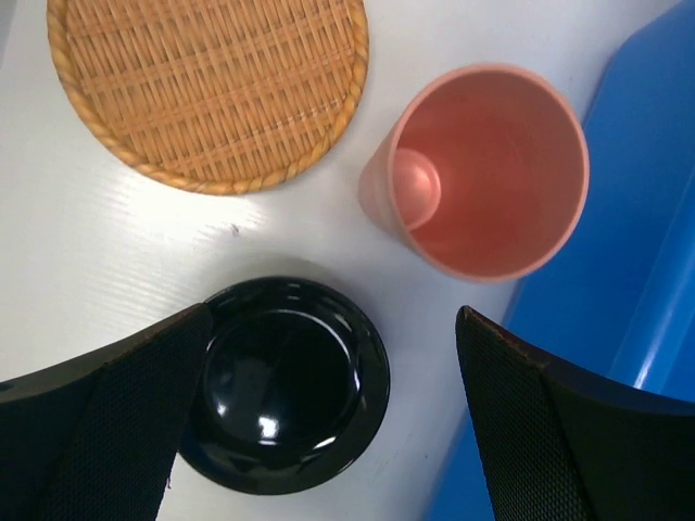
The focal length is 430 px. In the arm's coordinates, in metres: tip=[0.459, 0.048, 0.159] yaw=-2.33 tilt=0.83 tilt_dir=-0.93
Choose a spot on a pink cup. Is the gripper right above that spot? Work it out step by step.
Pink cup: pixel (489, 174)
Where the gripper would land: (303, 276)
Offset right in the image: about 0.098 m
Offset up in the image: about 0.060 m
Image right, in the arm's axes = (cos(yaw), sin(yaw)) = (cos(-2.33), sin(-2.33)) = (-0.688, -0.725)
Image up, in the arm's axes = (-sin(yaw), cos(yaw)) = (0.725, -0.688)
Move = offset right * image right + offset up * image up = 0.098 * (-0.688, -0.725) + 0.060 * (0.725, -0.688) = (-0.024, -0.112) m
Goal = tip + move = (0.459, 0.048) + (-0.024, -0.112) = (0.435, -0.064) m
Distance to move = sqrt((-0.024)^2 + (-0.112)^2) = 0.115 m
Lined up (within 0.02 m)? 0.115 >= 0.02, so no
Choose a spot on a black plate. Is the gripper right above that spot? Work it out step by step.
Black plate: pixel (285, 385)
Where the gripper would land: (303, 276)
Offset right in the image: about -0.011 m
Offset up in the image: about -0.075 m
Image right, in the arm's axes = (cos(yaw), sin(yaw)) = (cos(-2.33), sin(-2.33)) = (-0.688, -0.725)
Image up, in the arm's axes = (-sin(yaw), cos(yaw)) = (0.725, -0.688)
Move = offset right * image right + offset up * image up = -0.011 * (-0.688, -0.725) + (-0.075) * (0.725, -0.688) = (-0.047, 0.060) m
Goal = tip + move = (0.459, 0.048) + (-0.047, 0.060) = (0.412, 0.108) m
Distance to move = sqrt((-0.047)^2 + 0.060^2) = 0.076 m
Lined up (within 0.02 m)? 0.076 >= 0.02, so no
